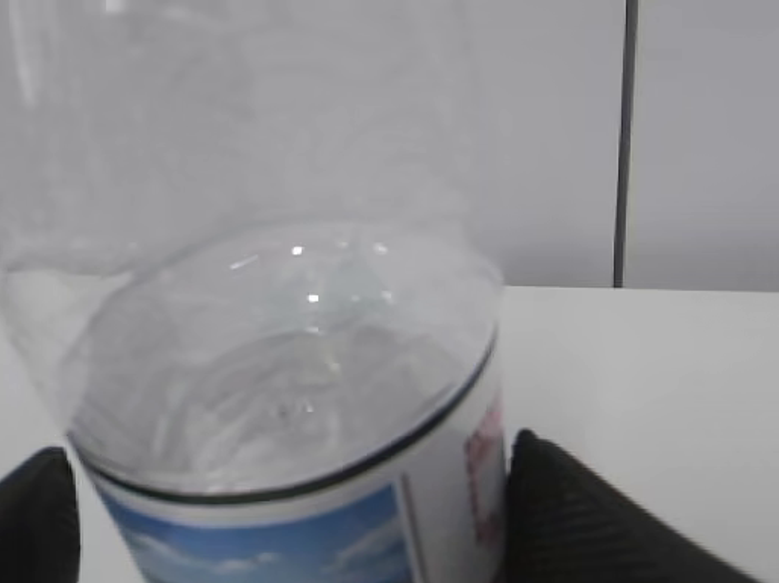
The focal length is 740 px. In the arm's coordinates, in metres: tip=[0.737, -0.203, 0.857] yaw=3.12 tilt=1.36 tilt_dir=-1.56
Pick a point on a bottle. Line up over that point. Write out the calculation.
Bottle: at (294, 547)
Spot straight below the gripper: below the picture
Gap right in the picture ≈ 0.003 m
Gap up in the picture ≈ -0.027 m (measured in the arm's xy plane; from this camera angle, the point appears above the landing spot)
Picture right, in the arm's axes = (cos(yaw), sin(yaw)) = (cos(3.12), sin(3.12)) = (-1.000, 0.022)
Picture up, in the arm's axes = (-sin(yaw), cos(yaw)) = (-0.022, -1.000)
Move = gap right · picture right + gap up · picture up = 0.003 · (-1.000, 0.022) + (-0.027) · (-0.022, -1.000) = (-0.002, 0.027) m
Target = tip + move = (0.737, -0.203) + (-0.002, 0.027) = (0.735, -0.176) m
Distance to move = √((-0.002)² + 0.027²) = 0.027 m
Lined up already (within 0.02 m)? 0.027 ≥ 0.02, so no
